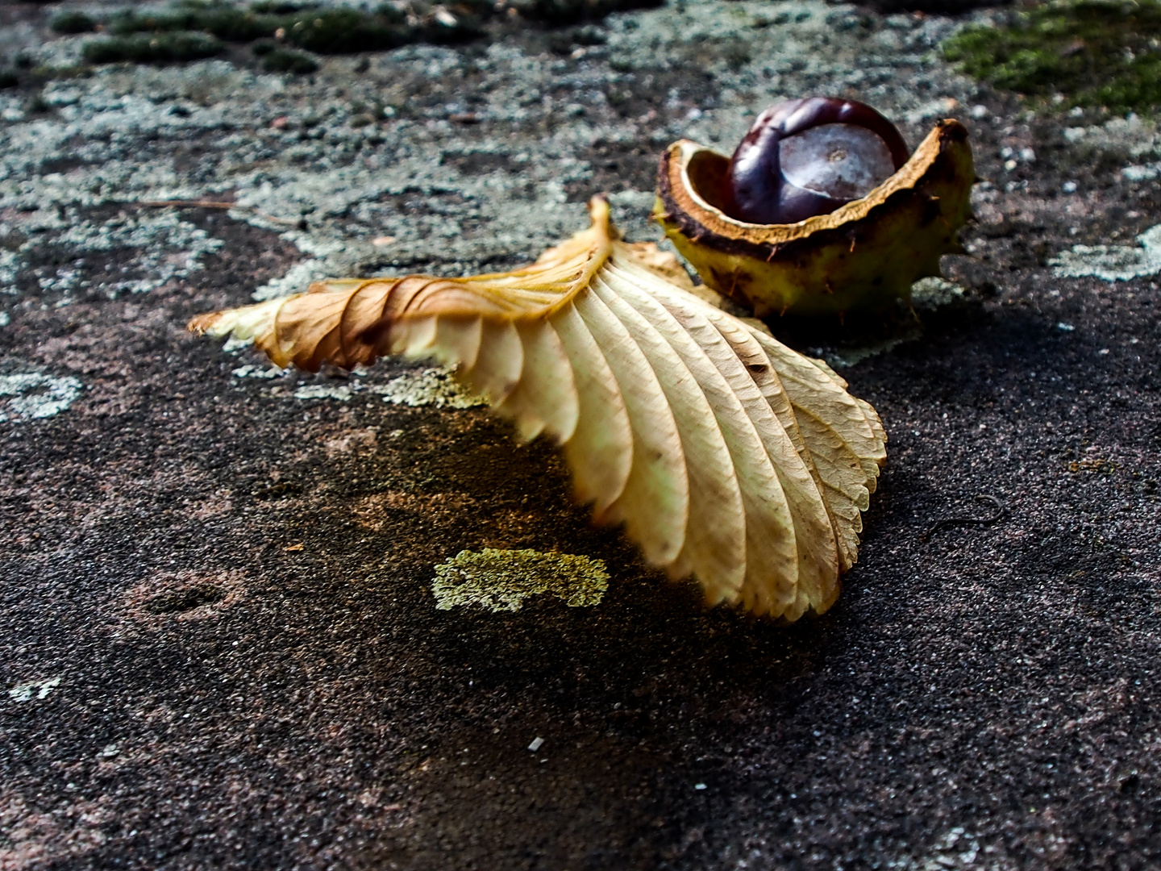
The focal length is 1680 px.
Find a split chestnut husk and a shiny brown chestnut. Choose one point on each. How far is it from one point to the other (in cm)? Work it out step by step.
Split chestnut husk: at (821, 243), depth ~ 28.7 cm
Shiny brown chestnut: at (810, 160), depth ~ 29.9 cm
Gap across the image ~ 1.6 cm
Depth gap = 29.9 - 28.7 = 1.2 cm
Total distance = sqrt(gap across the image**2 + depth gap**2) = sqrt(1.6**2 + 1.2**2) = 2.0 cm
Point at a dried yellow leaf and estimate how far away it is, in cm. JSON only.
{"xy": [630, 406], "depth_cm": 23.6}
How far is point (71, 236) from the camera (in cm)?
35.5
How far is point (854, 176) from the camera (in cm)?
29.7
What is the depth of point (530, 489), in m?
0.266
